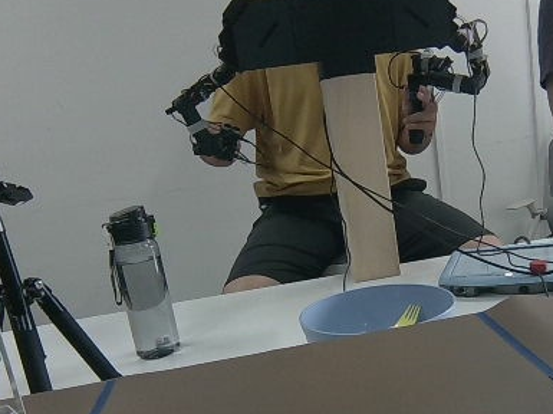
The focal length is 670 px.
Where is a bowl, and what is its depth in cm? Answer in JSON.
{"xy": [368, 309], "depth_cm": 91.4}
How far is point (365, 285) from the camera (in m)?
1.293
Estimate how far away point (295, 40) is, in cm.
119.9
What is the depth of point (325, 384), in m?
0.614
